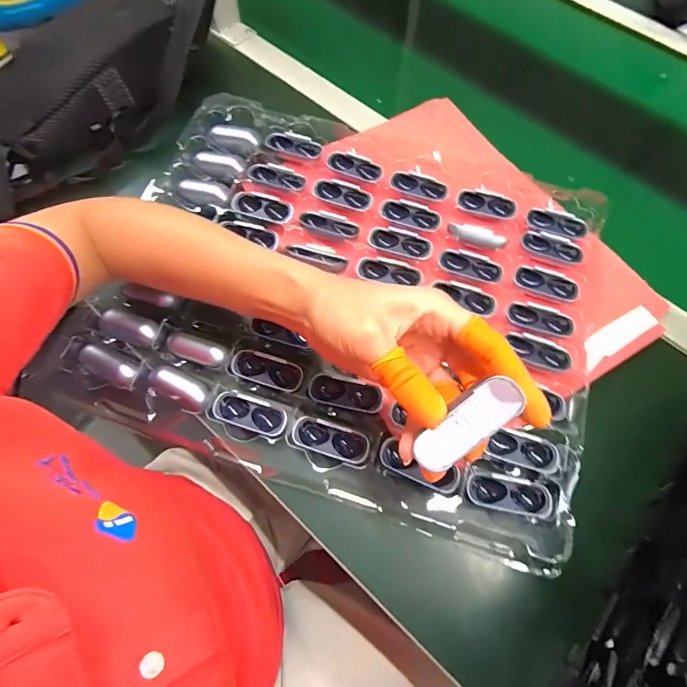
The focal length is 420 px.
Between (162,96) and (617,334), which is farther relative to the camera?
(162,96)

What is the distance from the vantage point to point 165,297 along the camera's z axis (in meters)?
0.394

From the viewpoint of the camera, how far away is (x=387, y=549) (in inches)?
23.55

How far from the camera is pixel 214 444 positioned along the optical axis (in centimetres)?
35.1

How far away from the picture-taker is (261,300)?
0.897 feet

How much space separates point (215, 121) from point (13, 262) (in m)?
0.284

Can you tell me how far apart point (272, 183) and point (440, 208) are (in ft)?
0.557

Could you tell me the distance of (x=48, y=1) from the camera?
1.704 ft

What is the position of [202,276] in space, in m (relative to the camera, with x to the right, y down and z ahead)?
(-0.094, -0.046, 0.290)

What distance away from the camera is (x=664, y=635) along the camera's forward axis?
9.18 inches

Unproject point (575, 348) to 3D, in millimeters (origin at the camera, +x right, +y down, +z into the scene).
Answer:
(201, 4, 359)

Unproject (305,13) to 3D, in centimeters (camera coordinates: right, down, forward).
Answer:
(-5.6, -50.5, 64.0)

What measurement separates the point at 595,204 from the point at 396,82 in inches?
17.07

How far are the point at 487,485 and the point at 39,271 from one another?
0.339m

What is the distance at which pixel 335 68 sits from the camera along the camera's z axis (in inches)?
27.34

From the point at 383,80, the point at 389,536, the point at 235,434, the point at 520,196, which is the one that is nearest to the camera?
the point at 235,434

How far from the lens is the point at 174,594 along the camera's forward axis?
0.249 metres

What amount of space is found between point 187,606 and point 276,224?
30.6 cm

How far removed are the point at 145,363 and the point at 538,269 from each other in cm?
36.3

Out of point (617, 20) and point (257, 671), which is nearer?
point (257, 671)

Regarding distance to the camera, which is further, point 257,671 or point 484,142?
point 484,142

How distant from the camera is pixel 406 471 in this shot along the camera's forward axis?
0.327m

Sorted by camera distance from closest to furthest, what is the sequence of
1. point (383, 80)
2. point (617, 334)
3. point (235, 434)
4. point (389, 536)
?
1. point (235, 434)
2. point (617, 334)
3. point (389, 536)
4. point (383, 80)
